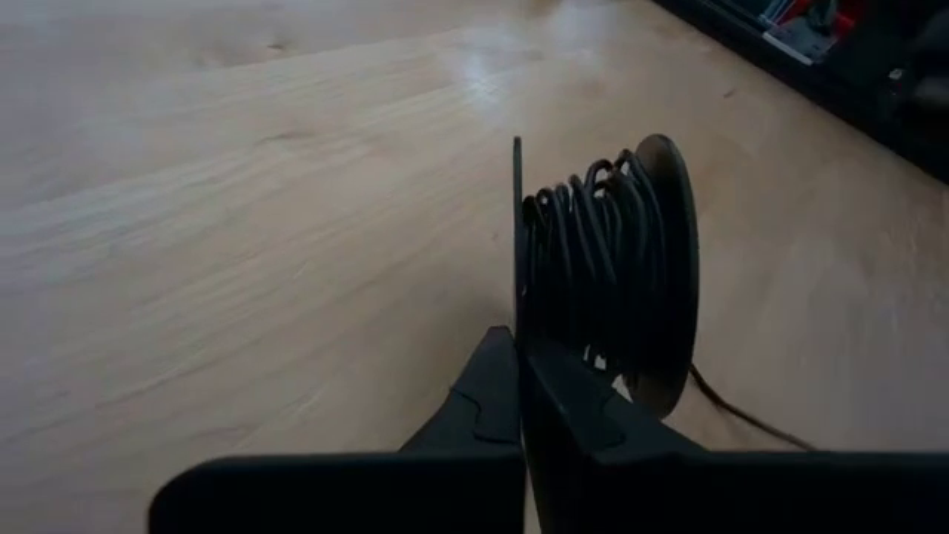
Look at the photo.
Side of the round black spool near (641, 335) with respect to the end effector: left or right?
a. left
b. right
b

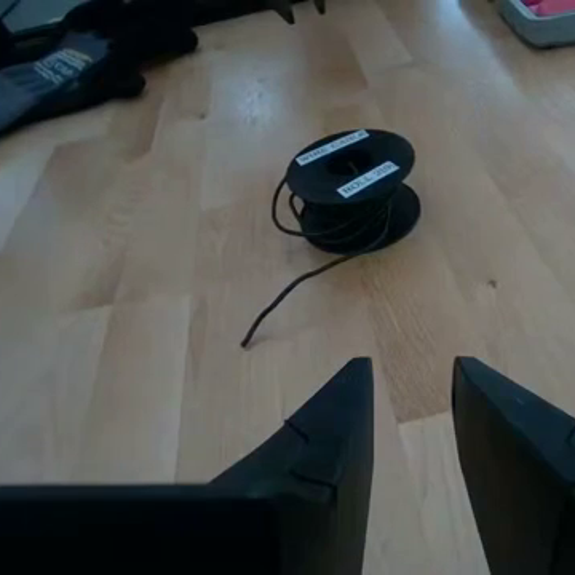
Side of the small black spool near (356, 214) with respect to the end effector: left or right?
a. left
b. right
a

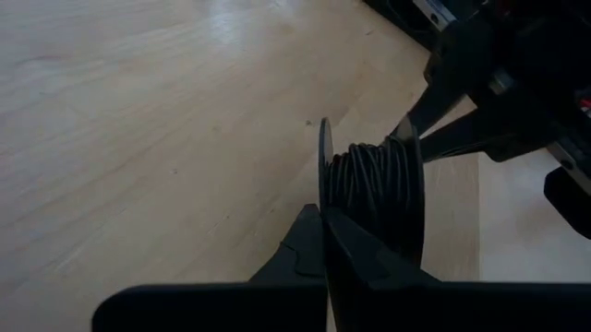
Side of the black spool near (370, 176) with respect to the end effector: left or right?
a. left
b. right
b

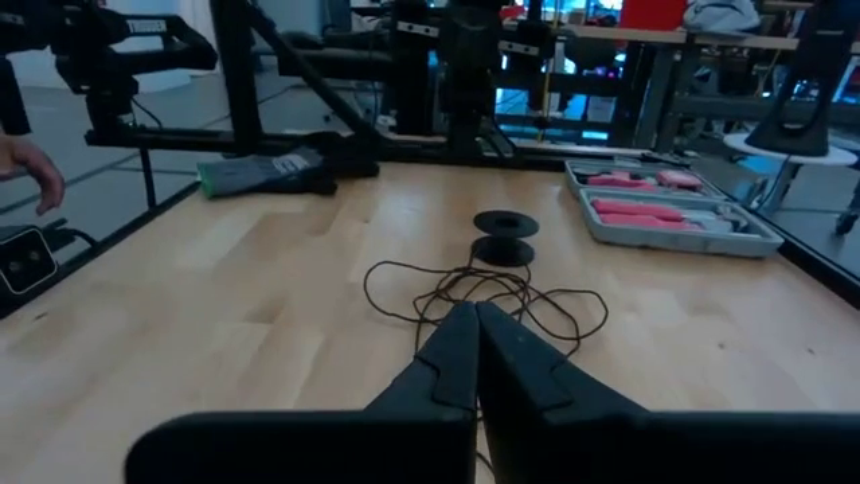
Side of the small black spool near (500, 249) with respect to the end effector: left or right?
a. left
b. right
b

